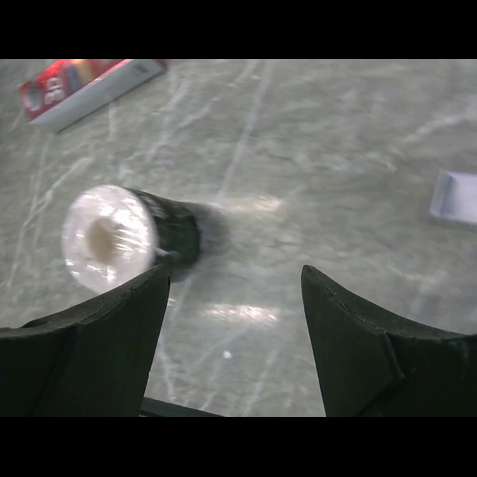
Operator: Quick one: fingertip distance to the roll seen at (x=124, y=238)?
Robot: approx. 14.6 cm
